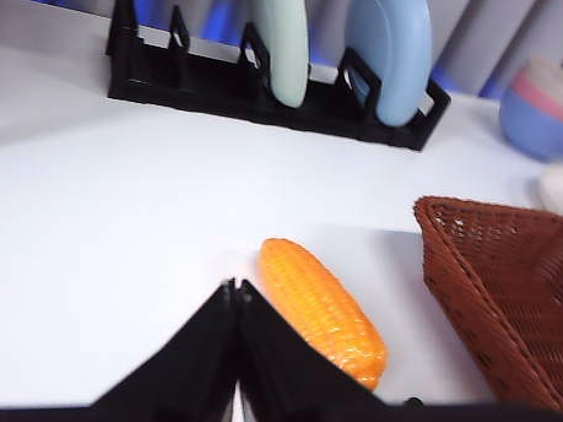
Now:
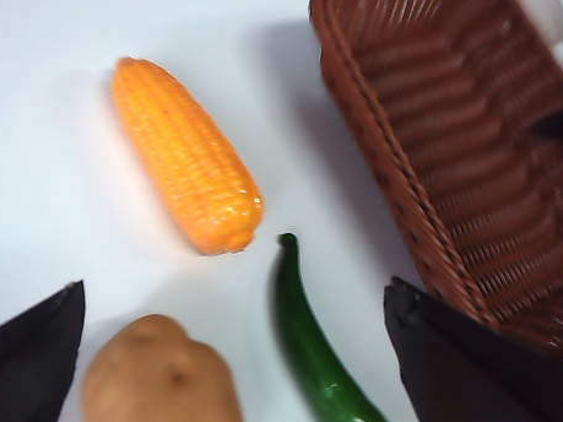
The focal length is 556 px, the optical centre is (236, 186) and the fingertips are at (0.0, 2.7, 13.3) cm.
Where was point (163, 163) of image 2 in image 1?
[297, 310]
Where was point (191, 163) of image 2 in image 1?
[321, 308]
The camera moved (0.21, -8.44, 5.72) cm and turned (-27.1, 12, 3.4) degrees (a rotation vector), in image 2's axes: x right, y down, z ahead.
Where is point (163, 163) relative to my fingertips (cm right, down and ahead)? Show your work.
Match in image 1: (297, 310)
Lens distortion: small
Without the rotation = (297, 310) rotated by (27.1, -12, -3.4) degrees = (177, 41)
Shift in y = 41 - 163 = -122 px
Pixels from centre = 41 - 186 = -145 px
Depth = (focal length × move down - pixels from centre × move ahead) / shift = (556 × (-8.44) - (-145) × 5.72) / (-122) = (-4692.64 - (-829.4)) / (-122) = -3863.24 / (-122) = 31.7 cm
Right of the camera = (x - centre x) × depth / focal length = (163 - 236) × 31.7 / 556 = -4.2 cm
Down from the camera = (y - centre y) × depth / focal length = (163 - 186) × 31.7 / 556 = -1.3 cm
Offset = (right, down, depth) - fingertips = (-4.2, -1.3, 31.7) - (0.0, 2.7, 13.3) = (-4.2, -4.0, 18.4) cm
If I closed now, would that point be between the fingertips? no
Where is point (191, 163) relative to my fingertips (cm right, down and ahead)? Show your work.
Match in image 1: (321, 308)
Lens distortion: small
Without the rotation = (321, 308) rotated by (27.1, -12, -3.4) degrees = (201, 37)
Shift in y = 37 - 163 = -126 px
Pixels from centre = 37 - 186 = -149 px
Depth = (focal length × move down - pixels from centre × move ahead) / shift = (556 × (-8.44) - (-149) × 5.72) / (-126) = (-4692.64 - (-852.28)) / (-126) = -3840.36 / (-126) = 30.5 cm
Right of the camera = (x - centre x) × depth / focal length = (191 - 236) × 30.5 / 556 = -2.5 cm
Down from the camera = (y - centre y) × depth / focal length = (163 - 186) × 30.5 / 556 = -1.3 cm
Offset = (right, down, depth) - fingertips = (-2.5, -1.3, 30.5) - (0.0, 2.7, 13.3) = (-2.5, -4.0, 17.2) cm
If I closed now, would that point be between the fingertips? no
